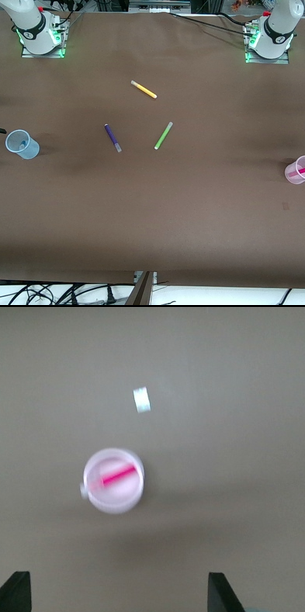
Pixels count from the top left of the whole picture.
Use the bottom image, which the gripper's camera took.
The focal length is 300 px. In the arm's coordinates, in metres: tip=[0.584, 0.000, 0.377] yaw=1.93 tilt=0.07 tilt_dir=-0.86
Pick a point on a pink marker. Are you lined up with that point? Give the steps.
Pink marker: at (116, 477)
Where the gripper would land: (148, 476)
Offset right in the image ≈ -0.057 m
Offset up in the image ≈ 0.002 m
Image right, in the arm's axes = (cos(yaw), sin(yaw)) = (cos(1.93), sin(1.93)) = (-0.352, 0.936)
Image up, in the arm's axes = (-sin(yaw), cos(yaw)) = (-0.936, -0.352)
Move = offset right * image right + offset up * image up = -0.057 * (-0.352, 0.936) + 0.002 * (-0.936, -0.352) = (0.018, -0.054) m
Target = tip + move = (0.584, 0.000) + (0.018, -0.054) = (0.602, -0.054) m
Distance to move = sqrt(0.018^2 + (-0.054)^2) = 0.057 m
Lined up (within 0.02 m)? 0.057 >= 0.02, so no
